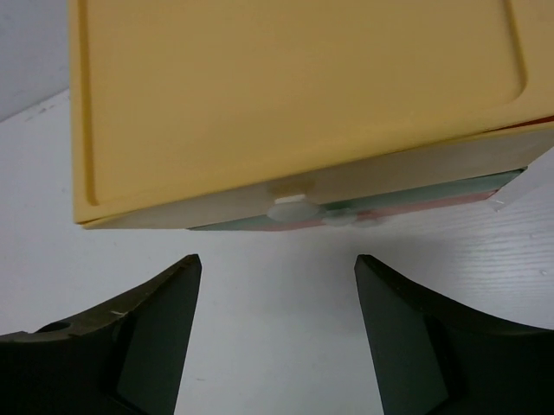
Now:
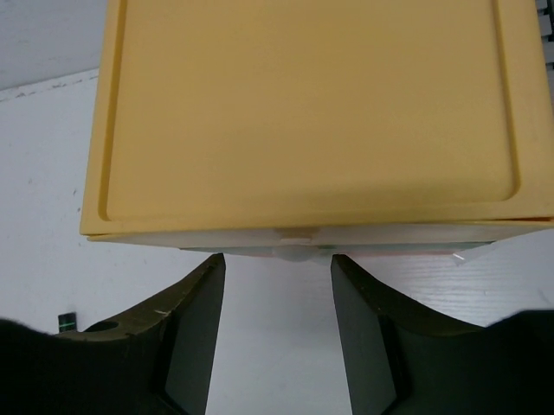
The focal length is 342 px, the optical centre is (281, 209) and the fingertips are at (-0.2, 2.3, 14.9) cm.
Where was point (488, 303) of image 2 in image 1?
[537, 247]
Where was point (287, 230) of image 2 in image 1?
[279, 185]
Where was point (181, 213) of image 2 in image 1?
[164, 186]
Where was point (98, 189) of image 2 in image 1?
[83, 176]
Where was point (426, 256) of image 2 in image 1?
[458, 205]
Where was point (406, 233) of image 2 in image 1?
[413, 168]
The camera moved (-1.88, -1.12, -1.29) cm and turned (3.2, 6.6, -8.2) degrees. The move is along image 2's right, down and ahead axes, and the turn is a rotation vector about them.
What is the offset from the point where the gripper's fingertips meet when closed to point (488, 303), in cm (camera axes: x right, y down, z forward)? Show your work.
In image 1: (537, 247)
Lens distortion: small
With the camera's turn undone = (537, 247) rotated by (-3.2, -6.6, 8.2) degrees = (474, 294)
Parallax in x = 474 − 488 = -14 px
Pixels from centre = 474 − 281 = 193 px
Depth = (focal length × move right − pixels from centre × move ahead) / parallax = (342 × (-1.88) − 193 × (-1.29)) / (-14) = (-642.96 − (-248.97)) / (-14) = -393.99 / (-14) = 28.1 cm
Right of the camera ≈ 17.3 cm
Down from the camera ≈ 7.9 cm
Offset = (right, down, depth) − fingertips = (17.3, 7.9, 28.1) − (-0.2, 2.3, 14.9) = (17.5, 5.6, 13.2) cm
Between the fingers? no
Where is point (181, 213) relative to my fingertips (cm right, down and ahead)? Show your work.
In image 1: (164, 186)
Lens distortion: small
With the camera's turn undone = (164, 186) rotated by (-3.2, -6.6, 8.2) degrees = (122, 184)
Parallax in x = 122 − 181 = -59 px
Pixels from centre = 122 − 281 = -159 px
Depth = (focal length × move right − pixels from centre × move ahead) / parallax = (342 × (-1.88) − (-159) × (-1.29)) / (-59) = (-642.96 − 205.11) / (-59) = -848.07 / (-59) = 14.4 cm
Right of the camera = (x − centre x) × depth / focal length = (181 − 281) × 14.4 / 342 = -4.2 cm
Down from the camera = (y − centre y) × depth / focal length = (213 − 209) × 14.4 / 342 = 0.2 cm
Offset = (right, down, depth) − fingertips = (-4.2, 0.2, 14.4) − (-0.2, 2.3, 14.9) = (-4.0, -2.1, -0.5) cm
Between the fingers? maybe
